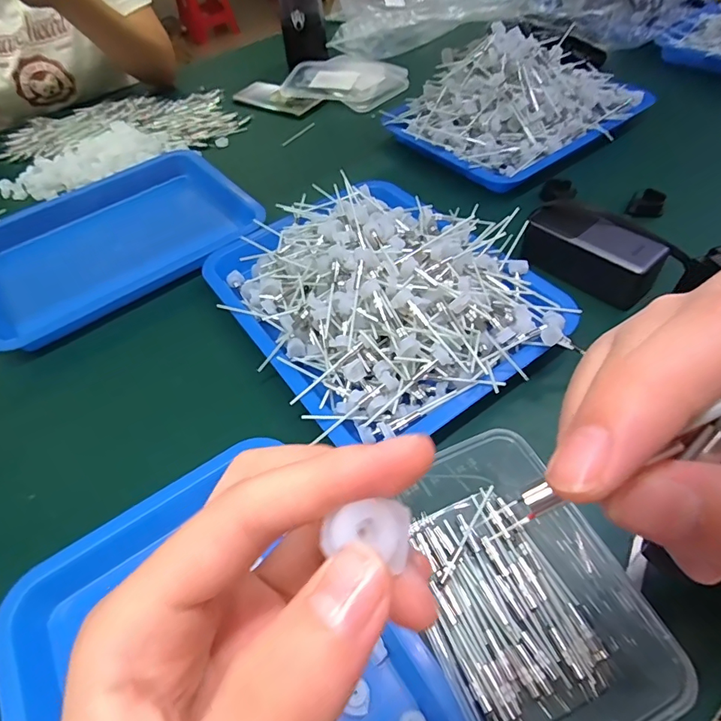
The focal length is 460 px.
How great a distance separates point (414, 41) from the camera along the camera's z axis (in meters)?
0.952

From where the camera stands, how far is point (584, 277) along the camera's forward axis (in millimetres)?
475

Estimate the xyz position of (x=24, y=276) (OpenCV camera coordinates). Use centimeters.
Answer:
(-47.2, -11.8, 64.9)

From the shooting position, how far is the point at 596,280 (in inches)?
18.36

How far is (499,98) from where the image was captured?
1.945 feet

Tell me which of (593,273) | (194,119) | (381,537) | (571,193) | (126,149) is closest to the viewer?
(381,537)

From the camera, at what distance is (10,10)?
0.804 meters

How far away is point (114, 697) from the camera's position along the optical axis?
9.0 cm

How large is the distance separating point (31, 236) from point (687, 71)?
1052mm

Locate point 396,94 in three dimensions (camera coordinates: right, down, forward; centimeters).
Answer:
(6.5, -47.3, 82.1)

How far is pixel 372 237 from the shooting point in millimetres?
437

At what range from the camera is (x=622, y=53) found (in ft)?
2.856

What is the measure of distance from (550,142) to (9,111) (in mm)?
968

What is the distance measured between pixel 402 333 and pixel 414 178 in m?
0.381

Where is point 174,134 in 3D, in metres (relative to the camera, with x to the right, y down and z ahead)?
(-0.311, -0.377, 0.772)

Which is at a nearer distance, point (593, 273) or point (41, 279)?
point (593, 273)

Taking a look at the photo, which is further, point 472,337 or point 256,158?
point 256,158

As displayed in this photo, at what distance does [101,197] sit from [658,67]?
94.9 centimetres

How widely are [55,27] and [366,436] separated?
95.8cm

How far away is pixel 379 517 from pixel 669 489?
0.054 metres

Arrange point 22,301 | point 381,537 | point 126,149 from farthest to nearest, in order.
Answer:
point 126,149 > point 22,301 > point 381,537

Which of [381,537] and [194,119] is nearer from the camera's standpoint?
[381,537]

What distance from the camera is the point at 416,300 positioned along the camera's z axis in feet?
1.278
